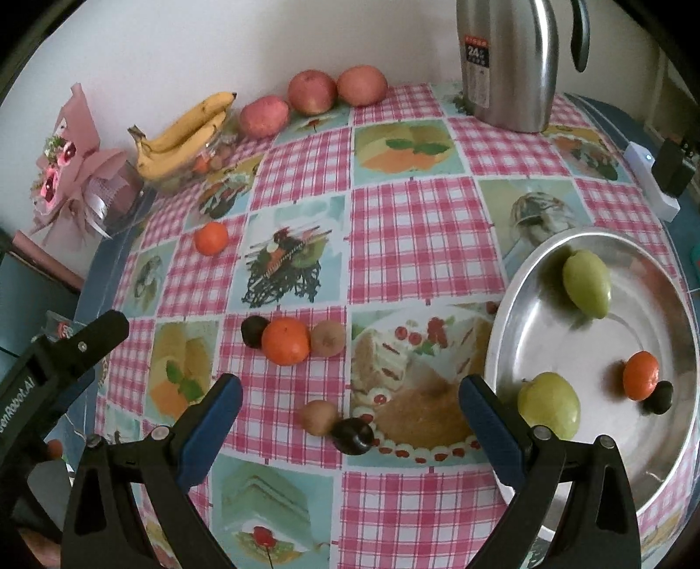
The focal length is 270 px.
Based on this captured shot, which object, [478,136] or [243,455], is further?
[478,136]

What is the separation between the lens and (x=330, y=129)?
30.0 centimetres

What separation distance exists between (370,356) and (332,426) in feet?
0.180

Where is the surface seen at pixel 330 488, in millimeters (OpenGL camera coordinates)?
(-13, -129, -153)

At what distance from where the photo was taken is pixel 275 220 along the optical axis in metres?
0.260

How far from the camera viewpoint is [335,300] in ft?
0.675

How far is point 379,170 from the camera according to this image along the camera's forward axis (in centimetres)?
24.5

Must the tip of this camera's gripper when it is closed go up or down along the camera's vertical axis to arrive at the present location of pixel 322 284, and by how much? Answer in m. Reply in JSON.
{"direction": "up", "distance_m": 0.050}

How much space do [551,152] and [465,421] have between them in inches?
11.47

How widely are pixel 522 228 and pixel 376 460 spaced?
20.9cm

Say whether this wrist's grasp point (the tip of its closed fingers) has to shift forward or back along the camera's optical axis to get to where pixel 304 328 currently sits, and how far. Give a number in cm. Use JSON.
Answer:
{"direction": "forward", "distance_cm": 5.6}

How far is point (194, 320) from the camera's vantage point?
9.55 inches

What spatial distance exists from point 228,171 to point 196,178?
81 mm

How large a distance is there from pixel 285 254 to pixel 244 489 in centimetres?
20.9

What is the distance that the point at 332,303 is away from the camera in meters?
0.205

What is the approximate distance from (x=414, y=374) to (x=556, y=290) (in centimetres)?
12.5

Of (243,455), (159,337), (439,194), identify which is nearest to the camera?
(243,455)

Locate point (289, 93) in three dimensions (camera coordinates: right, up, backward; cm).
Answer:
(-8.8, 30.7, -30.3)

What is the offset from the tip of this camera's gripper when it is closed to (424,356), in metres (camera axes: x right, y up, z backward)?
(0.049, -0.001, -0.043)

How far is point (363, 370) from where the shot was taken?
181mm

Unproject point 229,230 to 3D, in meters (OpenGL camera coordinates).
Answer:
(-0.135, 0.081, -0.277)

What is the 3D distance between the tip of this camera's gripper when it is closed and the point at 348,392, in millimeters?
55

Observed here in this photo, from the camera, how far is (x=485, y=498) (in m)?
0.123

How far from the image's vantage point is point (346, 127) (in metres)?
0.292

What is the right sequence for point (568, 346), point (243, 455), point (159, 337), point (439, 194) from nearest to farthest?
point (568, 346), point (243, 455), point (439, 194), point (159, 337)

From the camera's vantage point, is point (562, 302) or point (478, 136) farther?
point (478, 136)

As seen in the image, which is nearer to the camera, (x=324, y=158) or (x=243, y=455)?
(x=243, y=455)
